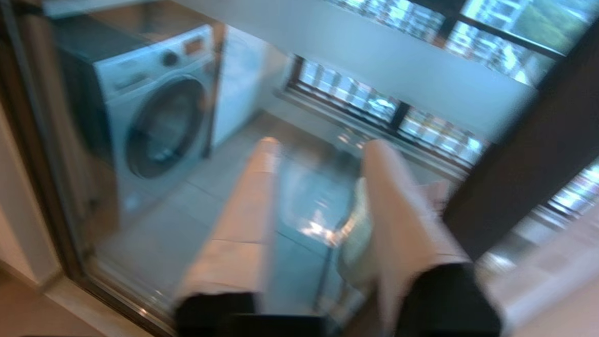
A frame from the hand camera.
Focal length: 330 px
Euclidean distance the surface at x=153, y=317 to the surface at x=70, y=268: 1.2 ft
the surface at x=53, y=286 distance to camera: 4.2 ft
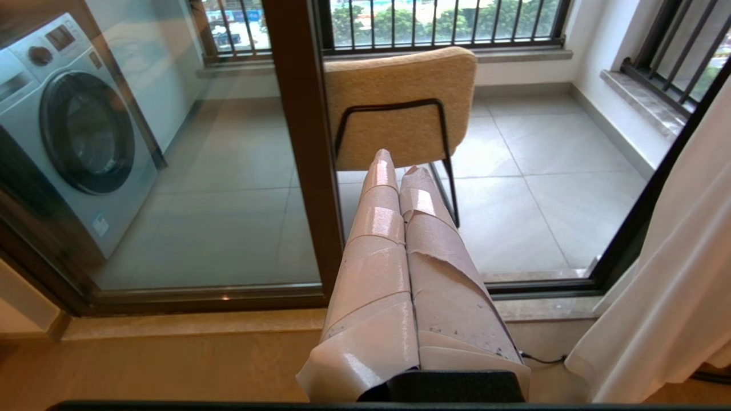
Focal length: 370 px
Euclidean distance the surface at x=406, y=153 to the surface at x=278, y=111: 2.1 ft
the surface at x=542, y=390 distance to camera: 3.8 ft
